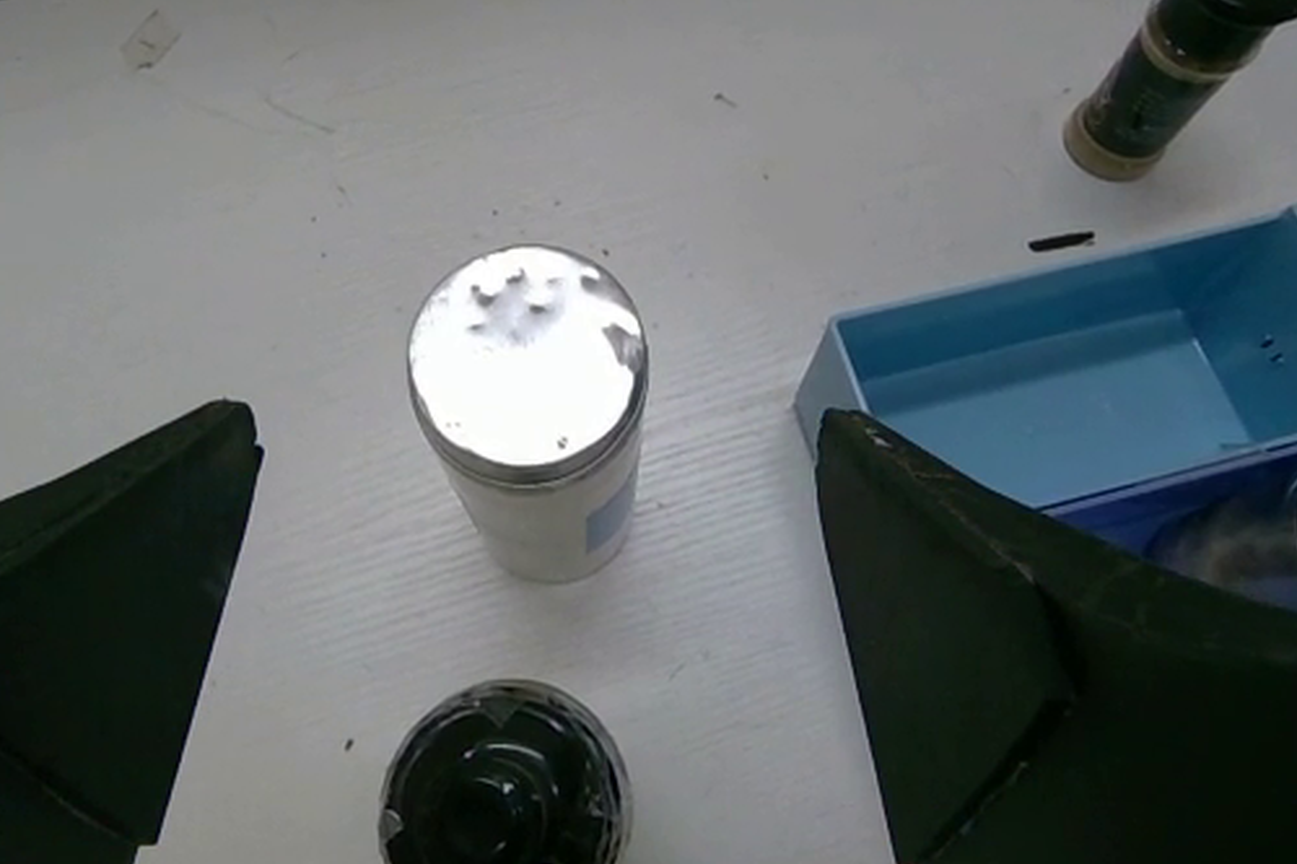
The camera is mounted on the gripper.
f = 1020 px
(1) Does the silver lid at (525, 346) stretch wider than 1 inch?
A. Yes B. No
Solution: A. Yes
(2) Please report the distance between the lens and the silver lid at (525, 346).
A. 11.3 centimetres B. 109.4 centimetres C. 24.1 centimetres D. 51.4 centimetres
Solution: C. 24.1 centimetres
